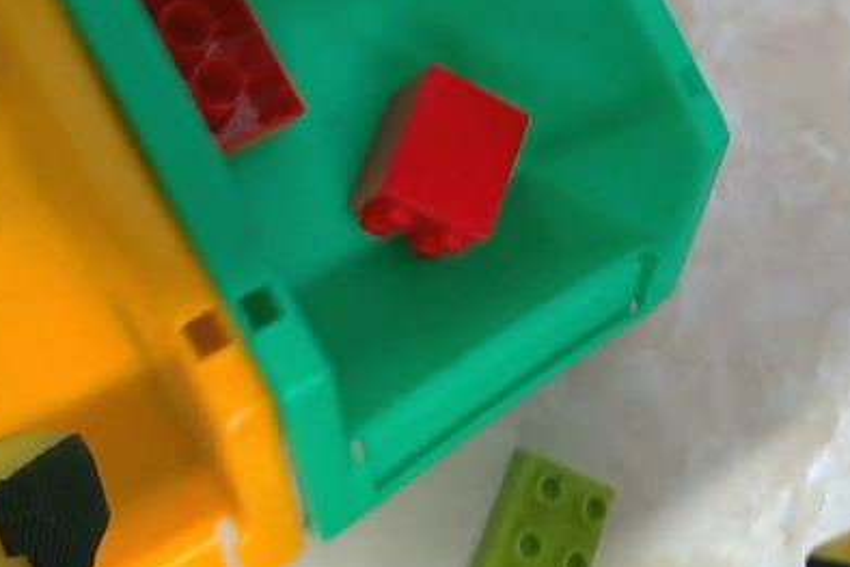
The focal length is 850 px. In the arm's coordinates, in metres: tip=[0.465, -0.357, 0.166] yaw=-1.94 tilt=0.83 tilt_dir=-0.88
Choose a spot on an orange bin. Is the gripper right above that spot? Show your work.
Orange bin: pixel (18, 285)
Going straight down, the gripper lands at: (317, 440)
Gap right in the image ~ -0.057 m
Gap up in the image ~ 0.033 m
Image right, in the arm's axes = (cos(yaw), sin(yaw)) = (cos(-1.94), sin(-1.94)) = (-0.361, -0.933)
Image up, in the arm's axes = (-sin(yaw), cos(yaw)) = (0.933, -0.361)
Move = gap right * image right + gap up * image up = -0.057 * (-0.361, -0.933) + 0.033 * (0.933, -0.361) = (0.051, 0.041) m
Goal = tip + move = (0.465, -0.357) + (0.051, 0.041) = (0.516, -0.316) m
Length of the move = sqrt(0.051**2 + 0.041**2) = 0.065 m
Lined up (within 0.02 m)? 0.065 >= 0.02, so no
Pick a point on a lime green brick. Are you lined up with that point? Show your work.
Lime green brick: pixel (531, 563)
Going straight down, the gripper lands at: (317, 440)
Gap right in the image ~ 0.079 m
Gap up in the image ~ -0.037 m
Image right, in the arm's axes = (cos(yaw), sin(yaw)) = (cos(-1.94), sin(-1.94)) = (-0.361, -0.933)
Image up, in the arm's axes = (-sin(yaw), cos(yaw)) = (0.933, -0.361)
Move = gap right * image right + gap up * image up = 0.079 * (-0.361, -0.933) + (-0.037) * (0.933, -0.361) = (-0.063, -0.060) m
Goal = tip + move = (0.465, -0.357) + (-0.063, -0.060) = (0.402, -0.417) m
Length of the move = sqrt((-0.063)**2 + (-0.060)**2) = 0.087 m
Lined up (within 0.02 m)? 0.087 >= 0.02, so no
